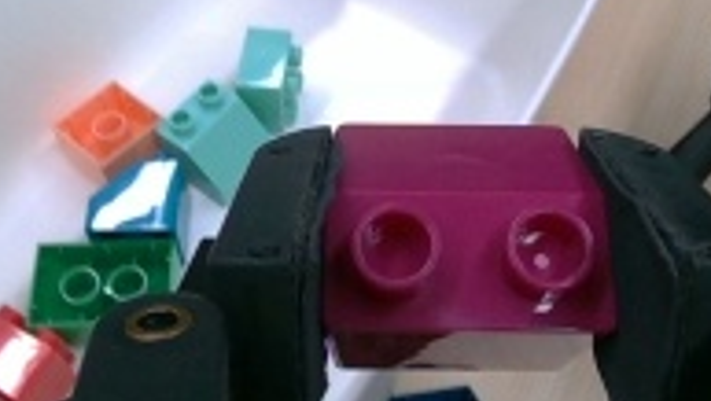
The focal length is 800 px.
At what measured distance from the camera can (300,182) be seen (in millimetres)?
89

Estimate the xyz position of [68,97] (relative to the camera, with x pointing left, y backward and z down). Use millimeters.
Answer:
(115, -325, -42)

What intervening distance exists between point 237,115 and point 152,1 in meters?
0.07

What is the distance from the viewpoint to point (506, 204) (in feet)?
0.29

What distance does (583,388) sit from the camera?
0.984 feet

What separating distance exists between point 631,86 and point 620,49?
0.077 ft

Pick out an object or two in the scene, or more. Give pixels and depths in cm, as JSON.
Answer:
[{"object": "magenta two-stud plastic brick", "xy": [454, 248], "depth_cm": 8.8}]

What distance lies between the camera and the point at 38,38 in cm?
29.4

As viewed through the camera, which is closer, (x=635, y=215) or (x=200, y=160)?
(x=635, y=215)

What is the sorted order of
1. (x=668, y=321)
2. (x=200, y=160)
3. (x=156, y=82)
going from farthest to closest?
1. (x=156, y=82)
2. (x=200, y=160)
3. (x=668, y=321)

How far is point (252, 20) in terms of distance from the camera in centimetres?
37.3

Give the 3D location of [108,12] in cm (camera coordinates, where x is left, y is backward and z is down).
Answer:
(9.9, -32.3, -7.6)

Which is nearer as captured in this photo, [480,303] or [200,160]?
[480,303]

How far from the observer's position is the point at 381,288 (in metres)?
0.09

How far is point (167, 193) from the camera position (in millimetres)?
292

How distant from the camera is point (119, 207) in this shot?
287mm

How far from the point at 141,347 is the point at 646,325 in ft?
0.16

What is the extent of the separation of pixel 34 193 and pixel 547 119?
0.22 metres
